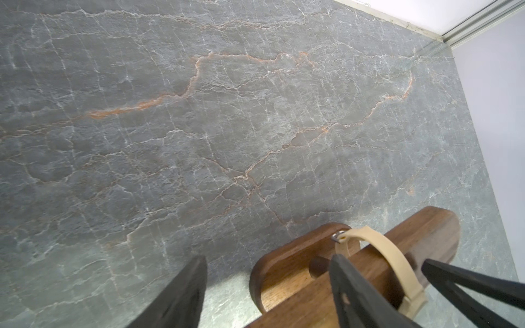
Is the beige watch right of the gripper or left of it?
right
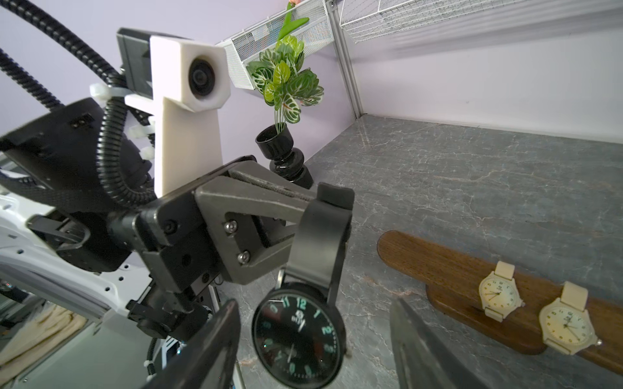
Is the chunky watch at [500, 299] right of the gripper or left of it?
right
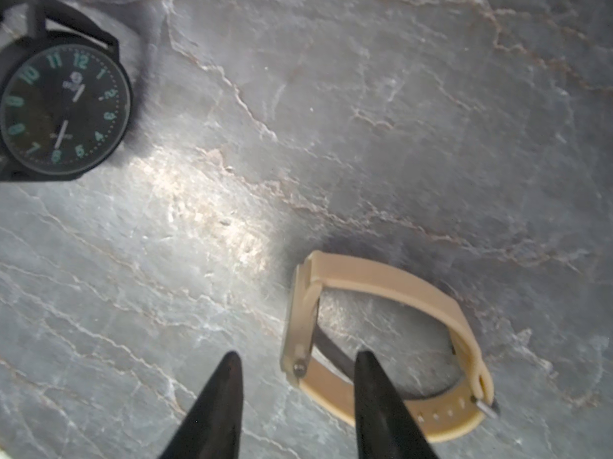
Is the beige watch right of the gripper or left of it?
right
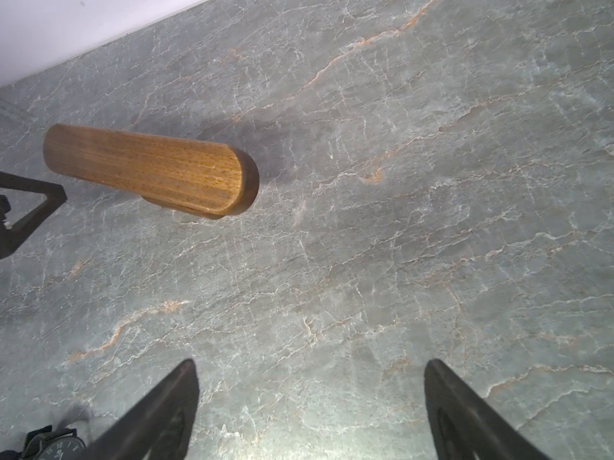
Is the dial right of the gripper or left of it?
left
